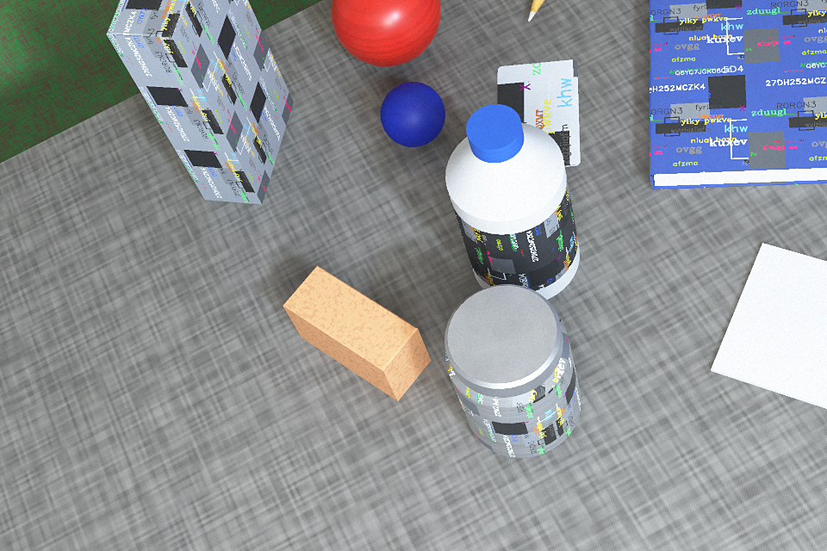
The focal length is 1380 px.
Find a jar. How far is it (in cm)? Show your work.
Position in the image: (512, 370)
Endpoints: (456, 390), (571, 351)
Size in the image = √((571 − 456)² + (390 − 351)²) = 121 px
True size ≈ 6.5 cm
Distance from the camera = focal length × true size ÷ size in the image = 1380 × 6.5 ÷ 121 = 74.1 cm
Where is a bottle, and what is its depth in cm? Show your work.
Position in the image: (513, 203)
Endpoints: (455, 214), (568, 192)
Size in the image = √((568 − 455)² + (214 − 192)²) = 115 px
True size ≈ 6.5 cm
Distance from the camera = focal length × true size ÷ size in the image = 1380 × 6.5 ÷ 115 = 78.0 cm
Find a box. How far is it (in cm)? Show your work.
Position in the image: (357, 332)
Endpoints: (295, 290), (419, 372)
Size in the image = √((419 − 295)² + (372 − 290)²) = 149 px
True size ≈ 8.9 cm
Distance from the camera = focal length × true size ÷ size in the image = 1380 × 8.9 ÷ 149 = 82.4 cm
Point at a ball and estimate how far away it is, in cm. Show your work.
Position in the image: (413, 114)
Endpoints: (413, 82), (413, 146)
Size in the image = 146 − 82 = 64 px
True size ≈ 4.2 cm
Distance from the camera = focal length × true size ÷ size in the image = 1380 × 4.2 ÷ 64 = 90.6 cm
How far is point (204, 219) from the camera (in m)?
0.92
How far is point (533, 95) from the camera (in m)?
0.92
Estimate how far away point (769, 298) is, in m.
0.81
